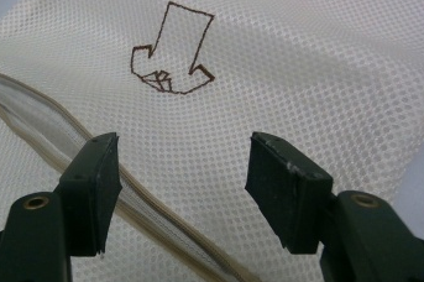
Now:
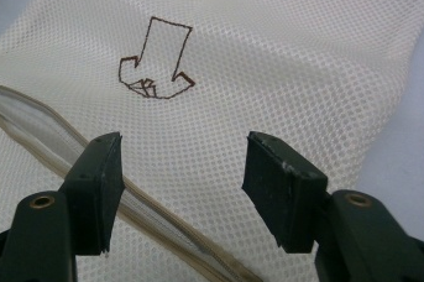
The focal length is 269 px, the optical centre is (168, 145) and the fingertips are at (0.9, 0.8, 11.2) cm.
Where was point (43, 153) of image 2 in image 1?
[47, 150]
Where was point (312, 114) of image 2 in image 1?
[346, 118]
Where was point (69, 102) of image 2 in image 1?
[78, 94]
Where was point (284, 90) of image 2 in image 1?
[315, 90]
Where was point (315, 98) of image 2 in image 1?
[351, 100]
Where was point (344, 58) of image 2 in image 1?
[386, 57]
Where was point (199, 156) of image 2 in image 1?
[215, 159]
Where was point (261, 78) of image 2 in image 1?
[289, 75]
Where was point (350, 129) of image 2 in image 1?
[392, 138]
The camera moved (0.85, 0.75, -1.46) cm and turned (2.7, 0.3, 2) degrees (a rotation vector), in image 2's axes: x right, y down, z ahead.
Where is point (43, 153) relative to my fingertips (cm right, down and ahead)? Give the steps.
Match in image 1: (47, 150)
Lens distortion: small
Corrected for the turn = (47, 150) rotated by (-2.7, -0.3, -2) degrees = (45, 167)
Shift in y = 167 - 153 = 14 px
Pixels from centre = 167 - 145 = 22 px
Depth = (focal length · move down - pixels from centre · move ahead) / shift = (269 · 0.75 - 22 · (-1.46)) / 14 = (201.75 - (-32.12)) / 14 = 233.87 / 14 = 16.7 cm
Right of the camera = (x - centre x) · depth / focal length = (43 - 168) · 16.7 / 269 = -7.8 cm
Down from the camera = (y - centre y) · depth / focal length = (153 - 145) · 16.7 / 269 = 0.5 cm
From the fingertips = (right, down, depth) - fingertips = (-7.8, 0.5, 16.7) - (0.9, 0.8, 11.2) = (-8.7, -0.3, 5.5) cm
Between the fingers? no
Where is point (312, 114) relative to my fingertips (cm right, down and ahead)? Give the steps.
Match in image 1: (346, 118)
Lens distortion: small
Corrected for the turn = (346, 118) rotated by (-2.7, -0.3, -2) degrees = (342, 125)
Shift in x = 342 - 312 = 30 px
Pixels from centre = 342 - 168 = 174 px
Depth = (focal length · move right - pixels from centre · move ahead) / shift = (269 · 0.85 - 174 · (-1.46)) / 30 = (228.65 - (-254.04)) / 30 = 482.69 / 30 = 16.1 cm
Right of the camera = (x - centre x) · depth / focal length = (312 - 168) · 16.1 / 269 = 8.6 cm
Down from the camera = (y - centre y) · depth / focal length = (114 - 145) · 16.1 / 269 = -1.9 cm
From the fingertips = (right, down, depth) - fingertips = (8.6, -1.9, 16.1) - (0.9, 0.8, 11.2) = (7.7, -2.7, 4.9) cm
Between the fingers? no
